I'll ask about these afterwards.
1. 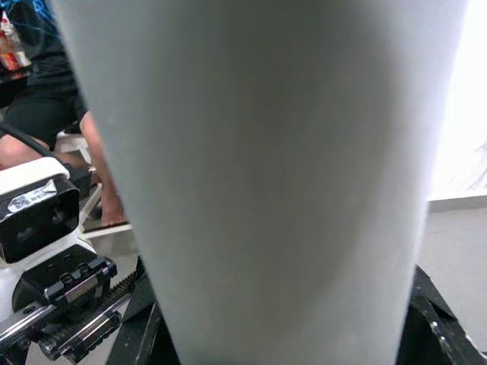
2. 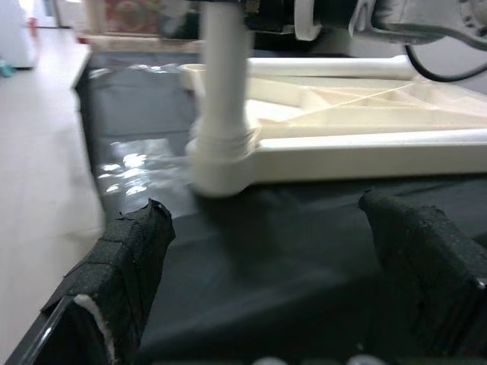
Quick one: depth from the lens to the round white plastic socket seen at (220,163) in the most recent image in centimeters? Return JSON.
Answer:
{"answer_cm": 22.7}
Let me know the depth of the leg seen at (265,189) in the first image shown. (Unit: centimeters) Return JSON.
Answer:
{"answer_cm": 4.1}
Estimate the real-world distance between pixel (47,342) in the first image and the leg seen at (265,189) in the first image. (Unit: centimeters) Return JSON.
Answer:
{"answer_cm": 20.0}
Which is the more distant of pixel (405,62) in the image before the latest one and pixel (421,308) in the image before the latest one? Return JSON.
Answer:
{"answer": "pixel (421,308) in the image before the latest one"}
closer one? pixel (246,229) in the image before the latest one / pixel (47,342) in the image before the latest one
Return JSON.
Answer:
{"answer": "pixel (246,229) in the image before the latest one"}
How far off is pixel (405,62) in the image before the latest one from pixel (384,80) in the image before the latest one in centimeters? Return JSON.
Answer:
{"answer_cm": 0.3}
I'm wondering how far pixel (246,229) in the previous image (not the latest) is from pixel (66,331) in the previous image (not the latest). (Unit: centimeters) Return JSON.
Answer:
{"answer_cm": 19.2}
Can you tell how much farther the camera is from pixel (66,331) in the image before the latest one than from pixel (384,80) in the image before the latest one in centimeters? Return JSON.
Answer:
{"answer_cm": 14.4}
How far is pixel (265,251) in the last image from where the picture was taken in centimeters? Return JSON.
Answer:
{"answer_cm": 19.8}
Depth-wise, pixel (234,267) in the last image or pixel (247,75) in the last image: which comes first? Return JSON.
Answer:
{"answer": "pixel (234,267) in the last image"}
